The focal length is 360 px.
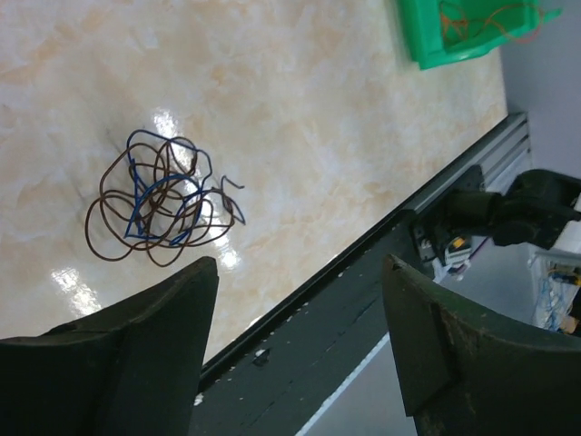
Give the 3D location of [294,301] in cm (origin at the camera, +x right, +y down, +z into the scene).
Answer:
(-0.1, 8.3, 35.6)

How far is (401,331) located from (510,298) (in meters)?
0.698

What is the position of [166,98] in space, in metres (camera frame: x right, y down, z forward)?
(-0.094, -0.088, 0.258)

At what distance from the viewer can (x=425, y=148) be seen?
47.2cm

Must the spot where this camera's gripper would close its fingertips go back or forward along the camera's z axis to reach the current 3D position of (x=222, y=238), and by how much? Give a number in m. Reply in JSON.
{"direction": "forward", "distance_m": 0.149}

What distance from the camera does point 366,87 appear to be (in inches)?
15.34

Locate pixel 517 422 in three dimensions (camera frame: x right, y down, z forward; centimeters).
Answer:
(3.8, 3.5, 6.0)

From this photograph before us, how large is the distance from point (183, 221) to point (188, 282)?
0.169 m

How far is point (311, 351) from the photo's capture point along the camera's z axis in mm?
367

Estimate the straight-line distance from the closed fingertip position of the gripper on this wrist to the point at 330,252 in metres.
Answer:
0.234

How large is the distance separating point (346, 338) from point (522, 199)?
255mm

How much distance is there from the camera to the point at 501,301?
66.0 cm

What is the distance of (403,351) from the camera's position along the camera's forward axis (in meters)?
0.116

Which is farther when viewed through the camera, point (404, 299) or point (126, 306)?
point (404, 299)

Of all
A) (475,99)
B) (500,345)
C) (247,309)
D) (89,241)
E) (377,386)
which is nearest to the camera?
(500,345)

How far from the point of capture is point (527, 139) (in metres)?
0.679

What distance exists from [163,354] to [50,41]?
218mm

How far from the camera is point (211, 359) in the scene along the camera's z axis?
30.1 centimetres

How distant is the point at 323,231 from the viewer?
0.369 metres

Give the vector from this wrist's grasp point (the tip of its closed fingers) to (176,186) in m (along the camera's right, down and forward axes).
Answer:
(-0.091, -0.043, 0.120)

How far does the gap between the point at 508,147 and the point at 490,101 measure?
0.340 feet

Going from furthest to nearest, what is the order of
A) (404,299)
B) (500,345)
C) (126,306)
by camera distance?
(404,299) > (126,306) > (500,345)

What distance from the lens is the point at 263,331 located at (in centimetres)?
33.4

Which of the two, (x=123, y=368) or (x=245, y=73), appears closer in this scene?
(x=123, y=368)

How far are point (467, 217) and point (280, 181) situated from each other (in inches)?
11.18

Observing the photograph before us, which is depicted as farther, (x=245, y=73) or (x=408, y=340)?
(x=245, y=73)

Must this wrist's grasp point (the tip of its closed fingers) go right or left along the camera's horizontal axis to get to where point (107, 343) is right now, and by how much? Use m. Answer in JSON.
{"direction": "left", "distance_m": 0.036}
